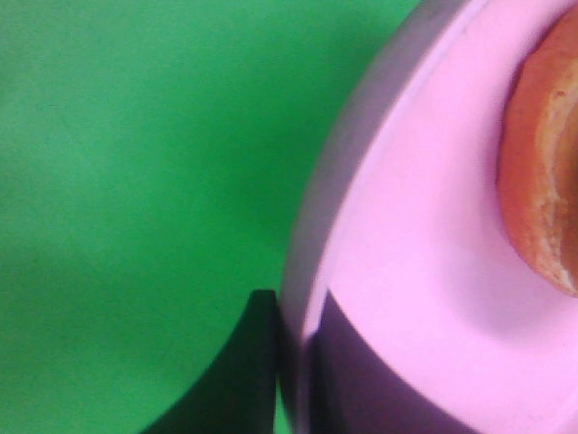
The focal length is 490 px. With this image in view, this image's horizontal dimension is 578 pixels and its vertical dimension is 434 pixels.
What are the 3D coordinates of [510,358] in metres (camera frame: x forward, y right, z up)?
(0.155, 0.068, -0.043)

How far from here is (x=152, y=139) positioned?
0.631ft

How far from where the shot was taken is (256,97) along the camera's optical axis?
210mm

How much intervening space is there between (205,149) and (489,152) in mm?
116

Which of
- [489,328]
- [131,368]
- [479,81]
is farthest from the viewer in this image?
[131,368]

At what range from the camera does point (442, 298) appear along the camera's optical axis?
136mm

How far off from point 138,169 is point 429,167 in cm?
11.9

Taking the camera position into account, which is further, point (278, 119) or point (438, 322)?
point (278, 119)

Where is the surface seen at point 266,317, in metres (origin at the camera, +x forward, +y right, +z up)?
(0.100, -0.005, -0.020)

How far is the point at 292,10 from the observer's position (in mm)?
203

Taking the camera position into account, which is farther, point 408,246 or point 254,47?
point 254,47

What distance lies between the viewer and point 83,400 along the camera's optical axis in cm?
22.4

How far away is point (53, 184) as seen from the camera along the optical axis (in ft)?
0.59

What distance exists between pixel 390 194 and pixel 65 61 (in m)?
0.12

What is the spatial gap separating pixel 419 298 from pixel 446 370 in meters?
0.03

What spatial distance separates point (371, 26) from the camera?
22.8cm

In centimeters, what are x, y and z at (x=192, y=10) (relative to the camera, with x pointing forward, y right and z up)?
(18.2, -3.6, 7.8)

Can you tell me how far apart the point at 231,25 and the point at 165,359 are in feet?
0.52

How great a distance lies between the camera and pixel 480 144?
0.13 m

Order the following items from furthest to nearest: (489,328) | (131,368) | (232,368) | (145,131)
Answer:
(131,368) → (145,131) → (489,328) → (232,368)

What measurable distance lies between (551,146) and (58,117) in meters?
0.15

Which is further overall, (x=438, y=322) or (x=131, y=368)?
(x=131, y=368)

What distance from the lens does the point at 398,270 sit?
0.412ft
